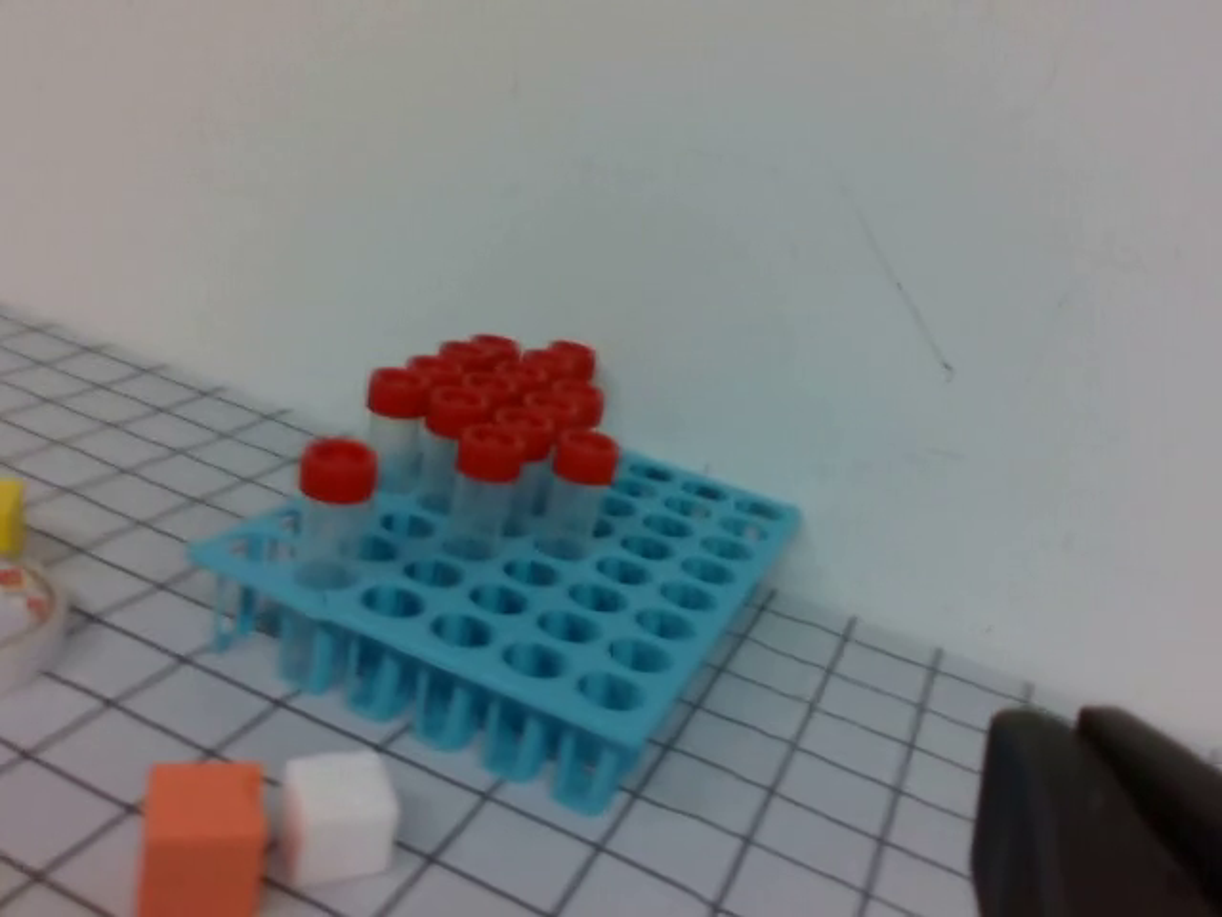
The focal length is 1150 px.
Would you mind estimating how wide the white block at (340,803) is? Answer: Approximately 4.0 centimeters
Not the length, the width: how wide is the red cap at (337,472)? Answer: Approximately 2.9 centimeters
